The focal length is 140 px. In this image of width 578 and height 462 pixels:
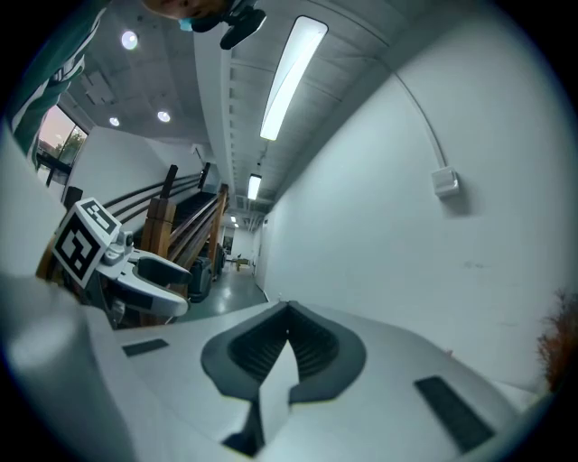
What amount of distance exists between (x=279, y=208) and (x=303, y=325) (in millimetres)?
2814

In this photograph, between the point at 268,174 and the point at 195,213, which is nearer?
the point at 195,213

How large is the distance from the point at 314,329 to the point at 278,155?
8.238 ft

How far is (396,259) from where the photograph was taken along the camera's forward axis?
0.474 m

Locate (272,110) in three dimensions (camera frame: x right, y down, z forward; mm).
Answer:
(-153, -1098, 974)

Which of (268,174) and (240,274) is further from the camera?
(240,274)

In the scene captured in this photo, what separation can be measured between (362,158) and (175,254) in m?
1.831

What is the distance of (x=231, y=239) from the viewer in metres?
4.233

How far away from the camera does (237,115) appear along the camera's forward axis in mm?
1342

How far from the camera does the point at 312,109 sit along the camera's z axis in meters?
1.207

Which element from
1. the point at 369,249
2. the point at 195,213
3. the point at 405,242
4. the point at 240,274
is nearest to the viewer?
the point at 405,242

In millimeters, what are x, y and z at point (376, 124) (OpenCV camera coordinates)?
(533, -664, 621)

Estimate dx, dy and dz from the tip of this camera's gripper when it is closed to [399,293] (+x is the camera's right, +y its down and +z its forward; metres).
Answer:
(0.440, 0.187, 0.315)

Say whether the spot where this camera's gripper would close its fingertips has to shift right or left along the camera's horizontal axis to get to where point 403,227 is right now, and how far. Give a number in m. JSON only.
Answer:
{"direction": "right", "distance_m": 0.474}

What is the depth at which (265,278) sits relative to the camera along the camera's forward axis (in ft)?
9.528

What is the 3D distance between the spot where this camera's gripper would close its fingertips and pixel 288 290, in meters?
1.607

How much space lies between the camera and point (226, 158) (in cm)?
199.1

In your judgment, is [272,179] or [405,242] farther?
[272,179]

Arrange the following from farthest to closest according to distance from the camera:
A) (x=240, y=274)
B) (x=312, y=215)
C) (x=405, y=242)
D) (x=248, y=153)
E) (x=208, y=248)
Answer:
1. (x=240, y=274)
2. (x=208, y=248)
3. (x=248, y=153)
4. (x=312, y=215)
5. (x=405, y=242)

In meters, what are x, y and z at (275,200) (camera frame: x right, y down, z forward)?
(-0.340, -0.811, 3.384)

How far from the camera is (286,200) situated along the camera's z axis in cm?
238.4

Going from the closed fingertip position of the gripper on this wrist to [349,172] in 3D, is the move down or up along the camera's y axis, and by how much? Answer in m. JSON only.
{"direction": "up", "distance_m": 0.473}

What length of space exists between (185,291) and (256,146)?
100.35 inches

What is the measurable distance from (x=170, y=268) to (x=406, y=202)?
76.7 centimetres

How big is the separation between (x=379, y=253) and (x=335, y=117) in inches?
54.59

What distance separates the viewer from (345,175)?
0.900 meters

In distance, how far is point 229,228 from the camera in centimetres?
423.5
